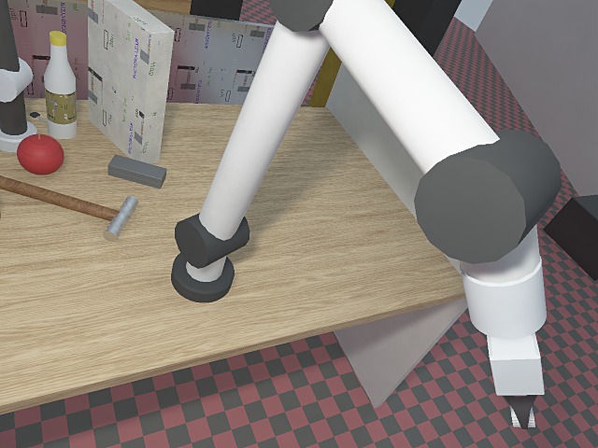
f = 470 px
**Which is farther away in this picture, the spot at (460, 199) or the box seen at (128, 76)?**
the box seen at (128, 76)

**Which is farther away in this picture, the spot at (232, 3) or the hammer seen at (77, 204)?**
the spot at (232, 3)

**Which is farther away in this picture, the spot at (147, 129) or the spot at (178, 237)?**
the spot at (147, 129)

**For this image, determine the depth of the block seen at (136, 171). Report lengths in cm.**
100.7 cm

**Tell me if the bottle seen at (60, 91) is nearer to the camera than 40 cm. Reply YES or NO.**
NO

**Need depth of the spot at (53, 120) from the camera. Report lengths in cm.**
102.1 cm

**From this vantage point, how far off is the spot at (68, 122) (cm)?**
103.4 cm

